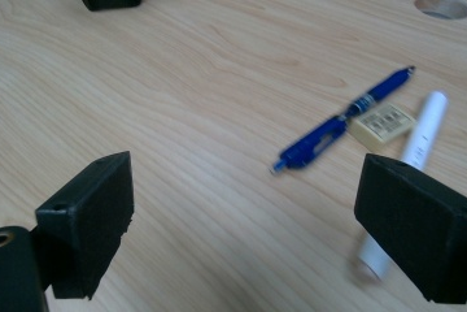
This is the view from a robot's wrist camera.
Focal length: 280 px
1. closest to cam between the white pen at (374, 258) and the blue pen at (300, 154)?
the white pen
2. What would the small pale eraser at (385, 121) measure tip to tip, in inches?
about 1.4 inches
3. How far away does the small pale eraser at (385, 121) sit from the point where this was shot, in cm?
about 17.6 centimeters
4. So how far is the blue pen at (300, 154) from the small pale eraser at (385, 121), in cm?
about 6.0 centimeters
